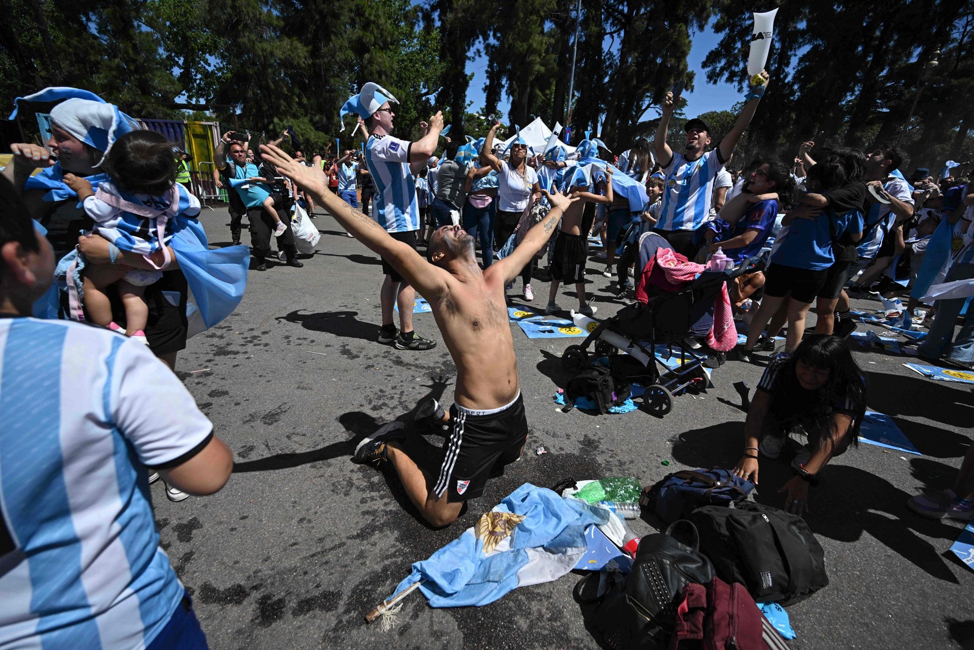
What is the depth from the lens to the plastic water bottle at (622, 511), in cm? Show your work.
Edges: (598, 505), (640, 506)
Actual size across the view ~ 23.8 cm
Apparent size = sqrt((640 - 598)**2 + (506 - 505)**2) = 42 px
Focal length ~ 440 px
Depth = focal length * actual size / apparent size = 440 * 23.8 / 42 = 249.3 cm
